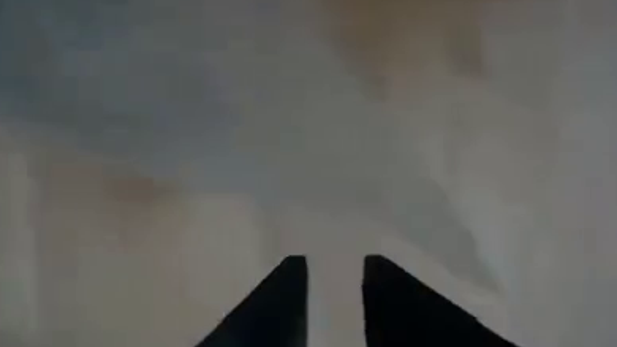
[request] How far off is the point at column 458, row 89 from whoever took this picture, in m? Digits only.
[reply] 0.359
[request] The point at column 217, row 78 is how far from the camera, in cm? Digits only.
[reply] 31.2
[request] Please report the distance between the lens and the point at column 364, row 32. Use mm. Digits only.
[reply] 337
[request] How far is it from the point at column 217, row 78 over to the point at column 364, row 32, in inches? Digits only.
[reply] 4.0
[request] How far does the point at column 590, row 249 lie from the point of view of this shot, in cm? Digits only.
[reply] 40.1
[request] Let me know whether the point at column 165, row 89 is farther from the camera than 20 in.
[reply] no
